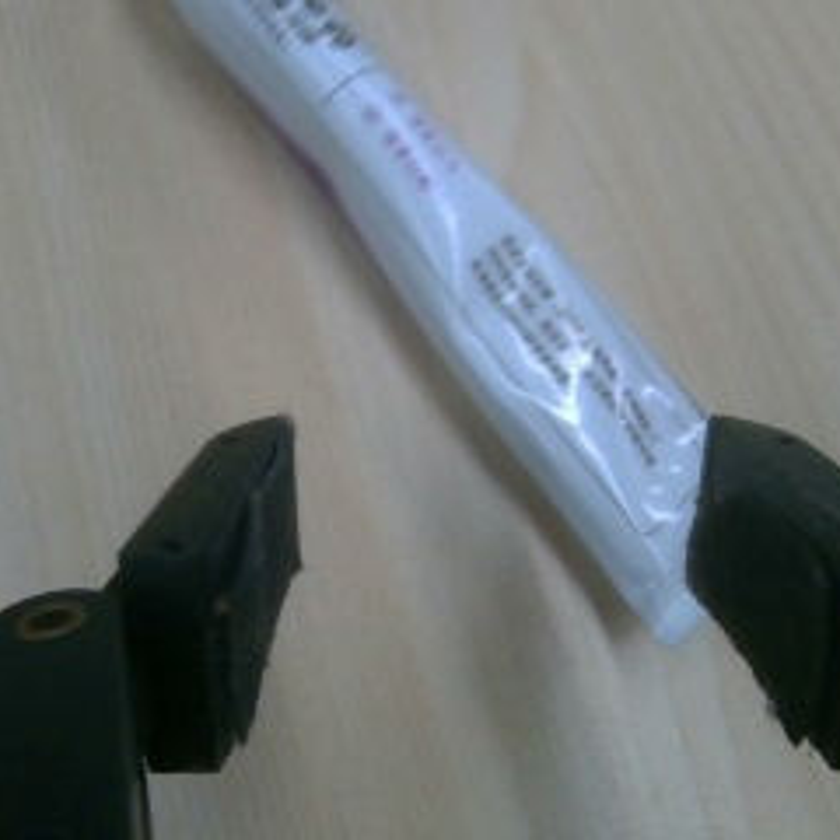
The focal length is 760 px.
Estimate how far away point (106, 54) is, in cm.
18.8
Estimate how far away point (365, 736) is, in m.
0.15
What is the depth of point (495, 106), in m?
0.19
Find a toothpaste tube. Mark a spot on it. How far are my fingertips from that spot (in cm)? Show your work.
Where the fingertips would meet: pixel (489, 464), depth ≈ 11.2 cm
Toothpaste tube: pixel (596, 418), depth ≈ 15.0 cm
Forward = object depth - fingertip depth = 15.0 - 11.2 = 3.8 cm
Right of the fingertips ≈ 2.4 cm
Down from the fingertips ≈ -0.7 cm
Distance = √(forward² + right² + down²) = √(3.8² + 2.4² + (-0.7)²) = 4.5 cm
